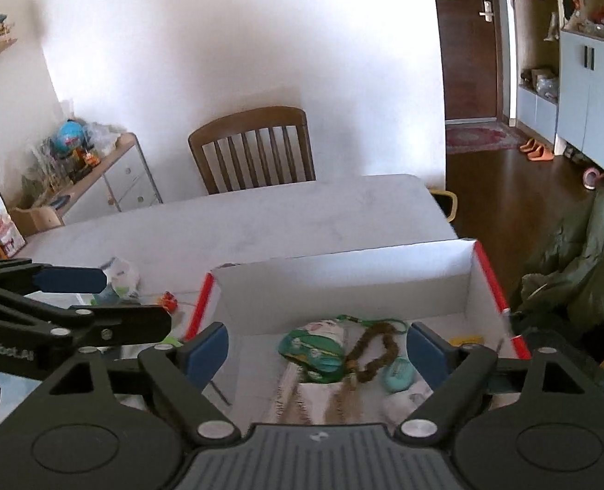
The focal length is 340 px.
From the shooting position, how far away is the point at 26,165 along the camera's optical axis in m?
0.964

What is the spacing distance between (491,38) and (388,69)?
2014mm

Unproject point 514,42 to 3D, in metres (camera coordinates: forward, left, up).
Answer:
(2.065, -1.714, 1.664)

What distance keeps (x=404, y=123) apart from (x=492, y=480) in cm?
139.5

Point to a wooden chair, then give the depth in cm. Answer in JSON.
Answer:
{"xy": [252, 150], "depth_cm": 130.0}

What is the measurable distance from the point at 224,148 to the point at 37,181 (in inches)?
29.76

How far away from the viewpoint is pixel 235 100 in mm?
1252

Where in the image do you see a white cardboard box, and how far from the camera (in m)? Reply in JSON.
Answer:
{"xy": [345, 279], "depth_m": 0.352}

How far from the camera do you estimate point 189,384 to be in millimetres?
73

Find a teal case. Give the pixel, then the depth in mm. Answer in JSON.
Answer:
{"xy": [398, 374], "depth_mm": 307}

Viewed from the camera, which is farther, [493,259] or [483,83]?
[483,83]

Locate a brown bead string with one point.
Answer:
(375, 351)

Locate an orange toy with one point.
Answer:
(169,300)

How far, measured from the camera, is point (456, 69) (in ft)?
8.060

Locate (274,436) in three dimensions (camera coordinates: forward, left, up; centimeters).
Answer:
(5.5, 0.5, -3.4)

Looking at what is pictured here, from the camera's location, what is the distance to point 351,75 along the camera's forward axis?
3.854 ft

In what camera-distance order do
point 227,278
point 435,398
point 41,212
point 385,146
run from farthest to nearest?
point 385,146 > point 41,212 > point 227,278 > point 435,398

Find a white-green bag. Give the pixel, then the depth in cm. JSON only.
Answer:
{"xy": [120, 277], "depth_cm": 50.7}

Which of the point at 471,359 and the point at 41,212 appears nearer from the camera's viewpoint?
the point at 471,359

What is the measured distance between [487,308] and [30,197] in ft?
4.430

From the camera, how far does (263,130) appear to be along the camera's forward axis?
1.249 m

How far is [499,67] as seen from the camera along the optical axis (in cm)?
236.6

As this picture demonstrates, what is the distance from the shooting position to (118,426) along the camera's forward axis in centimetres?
5.1
